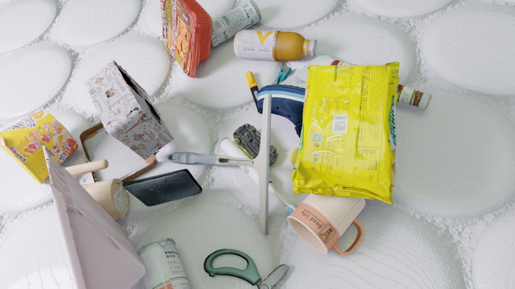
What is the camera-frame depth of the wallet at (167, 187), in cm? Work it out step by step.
Opposite edges: (131, 194), (196, 180)
Actual span across the line of sight ≈ 12.4 cm
Span in the image = √((196 - 131)² + (194 - 180)²) = 66 px
Focal length ≈ 370 px
Depth = focal length × actual span / span in the image = 370 × 12.4 / 66 = 69.5 cm
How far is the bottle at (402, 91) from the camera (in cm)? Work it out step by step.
Opposite edges: (330, 64), (429, 101)
Actual span across the line of sight ≈ 21.4 cm
Span in the image = √((429 - 330)² + (101 - 64)²) = 106 px
Depth = focal length × actual span / span in the image = 370 × 21.4 / 106 = 74.7 cm
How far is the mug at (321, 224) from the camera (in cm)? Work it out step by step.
Opposite edges: (290, 224), (361, 224)
Actual span across the line of sight ≈ 11.8 cm
Span in the image = 361 - 290 = 71 px
Depth = focal length × actual span / span in the image = 370 × 11.8 / 71 = 61.5 cm
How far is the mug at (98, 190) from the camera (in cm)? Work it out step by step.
Opposite edges: (76, 164), (125, 216)
Actual span across the line of sight ≈ 13.5 cm
Span in the image = √((125 - 76)² + (216 - 164)²) = 71 px
Depth = focal length × actual span / span in the image = 370 × 13.5 / 71 = 70.4 cm
